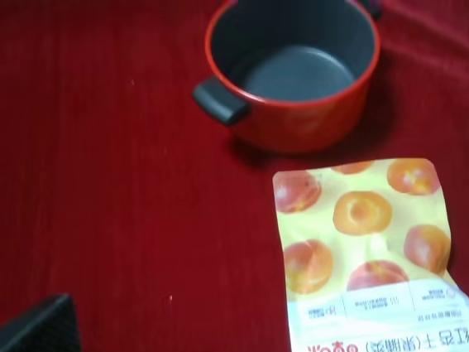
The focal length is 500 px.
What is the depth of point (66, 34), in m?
0.544
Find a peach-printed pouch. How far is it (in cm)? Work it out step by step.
Location: (372, 265)
Endpoints: (286, 295), (449, 277)
Size in the image = √((449 - 286)² + (295 - 277)²) = 164 px
Actual size ≈ 12.3 cm
Depth = focal length · actual size / size in the image = 500 · 12.3 / 164 = 37.5 cm
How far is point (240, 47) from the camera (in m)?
0.490
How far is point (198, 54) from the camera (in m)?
0.520
